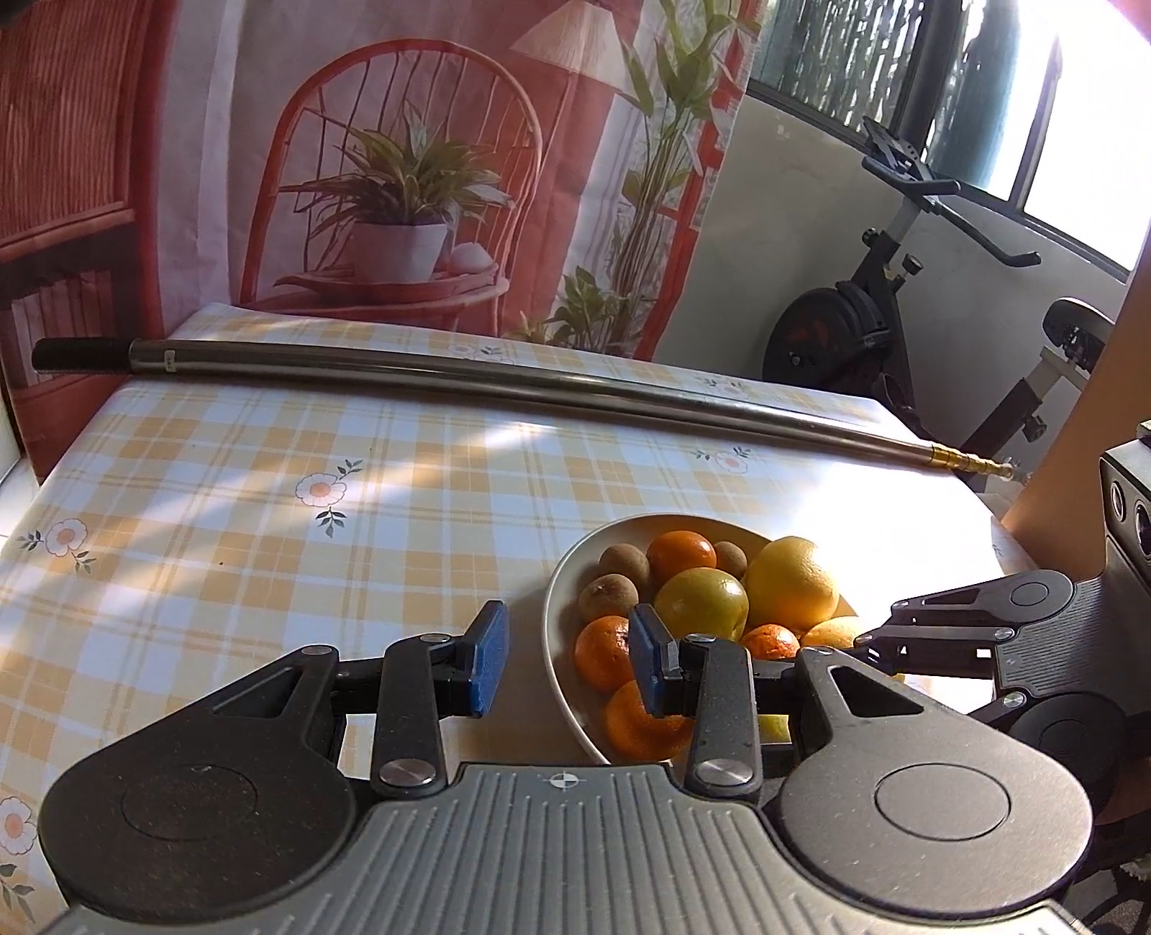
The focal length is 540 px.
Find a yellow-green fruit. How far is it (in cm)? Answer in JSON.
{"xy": [701, 598], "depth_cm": 23.8}
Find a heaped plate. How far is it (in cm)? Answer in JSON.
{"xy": [557, 644], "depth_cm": 23.6}
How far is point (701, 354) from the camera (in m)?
1.60
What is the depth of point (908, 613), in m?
0.19
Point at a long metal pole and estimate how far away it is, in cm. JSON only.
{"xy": [801, 423], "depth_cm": 49.4}
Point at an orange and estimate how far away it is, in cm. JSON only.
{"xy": [601, 644], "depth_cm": 22.4}
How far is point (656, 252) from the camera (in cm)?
99.8
